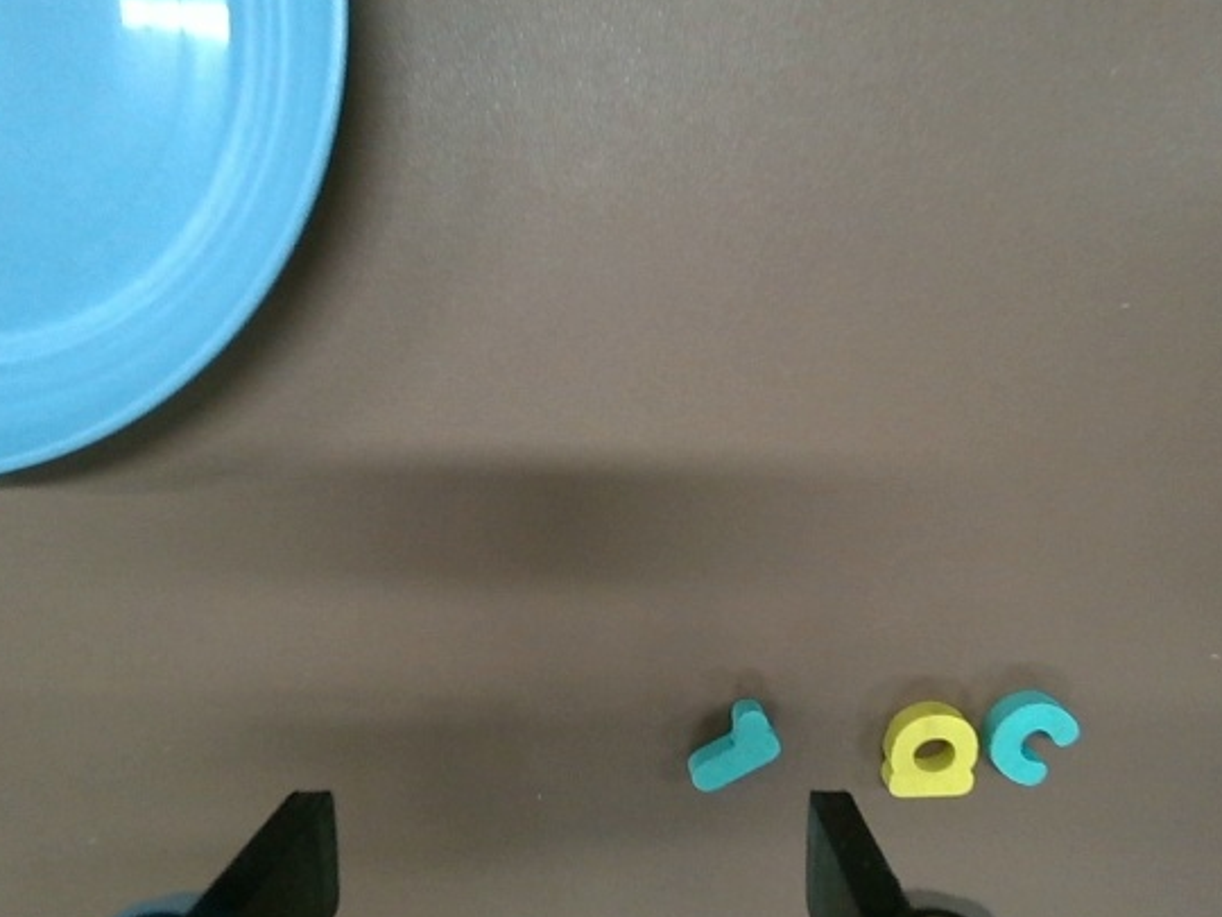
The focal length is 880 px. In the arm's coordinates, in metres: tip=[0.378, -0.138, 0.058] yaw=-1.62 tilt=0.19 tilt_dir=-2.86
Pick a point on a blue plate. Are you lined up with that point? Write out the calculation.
Blue plate: pixel (78, 180)
Going straight down, the gripper lands at: (570, 657)
Offset right in the picture ~ -0.102 m
Offset up in the picture ~ 0.120 m
Picture right, in the arm's axes = (cos(yaw), sin(yaw)) = (cos(-1.62), sin(-1.62)) = (-0.049, -0.999)
Picture up, in the arm's axes = (-sin(yaw), cos(yaw)) = (0.999, -0.049)
Move = offset right * picture right + offset up * picture up = -0.102 * (-0.049, -0.999) + 0.120 * (0.999, -0.049) = (0.125, 0.096) m
New position = tip + move = (0.378, -0.138) + (0.125, 0.096) = (0.503, -0.042) m
Distance to move = sqrt(0.125**2 + 0.096**2) = 0.158 m
Lined up (within 0.02 m)? 0.158 >= 0.02, so no
